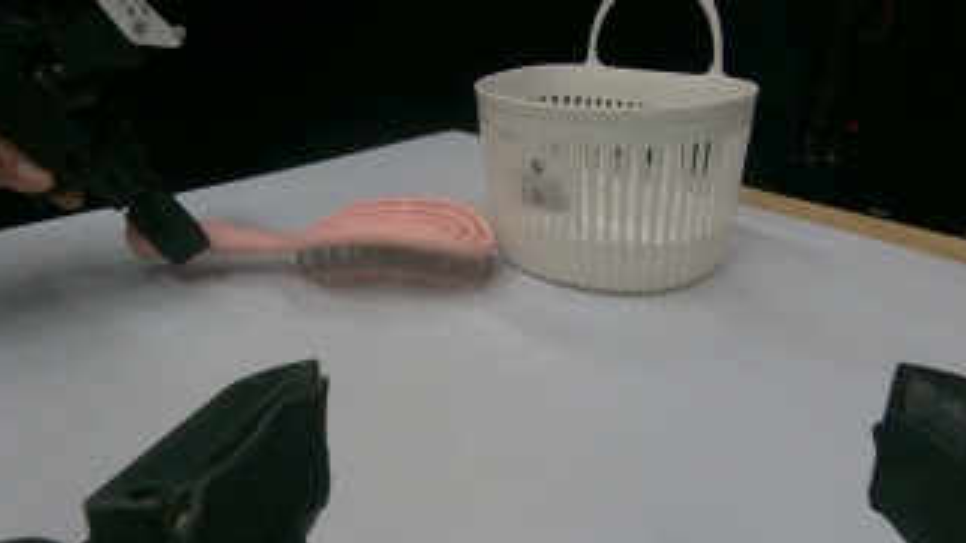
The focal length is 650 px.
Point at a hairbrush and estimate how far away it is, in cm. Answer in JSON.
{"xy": [379, 241], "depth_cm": 37.2}
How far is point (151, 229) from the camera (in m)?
0.36
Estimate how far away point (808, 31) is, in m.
1.75
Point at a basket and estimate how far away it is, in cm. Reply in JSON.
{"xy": [619, 181], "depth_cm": 32.5}
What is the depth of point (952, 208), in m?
1.58
